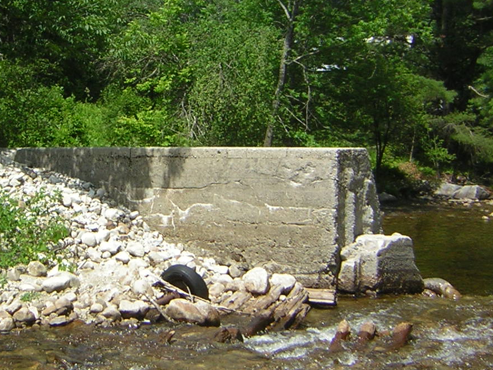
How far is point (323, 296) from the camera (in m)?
7.594
